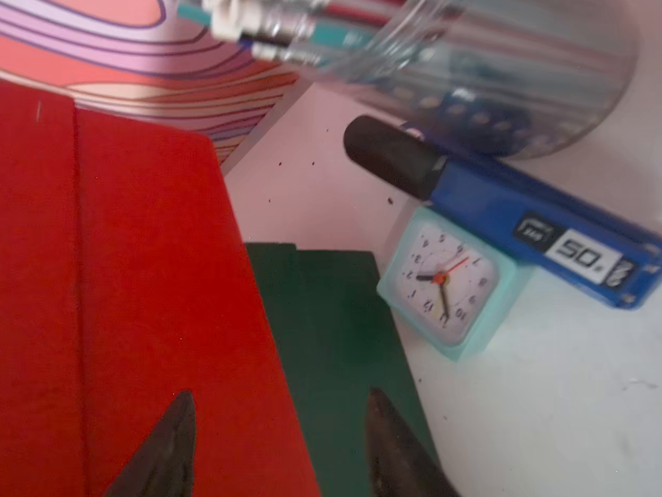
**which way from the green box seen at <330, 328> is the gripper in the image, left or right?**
left

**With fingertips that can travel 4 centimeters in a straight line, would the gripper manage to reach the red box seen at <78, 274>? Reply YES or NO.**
NO

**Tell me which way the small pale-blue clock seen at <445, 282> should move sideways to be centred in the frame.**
left

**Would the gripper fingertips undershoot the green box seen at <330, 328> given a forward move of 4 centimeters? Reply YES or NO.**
YES

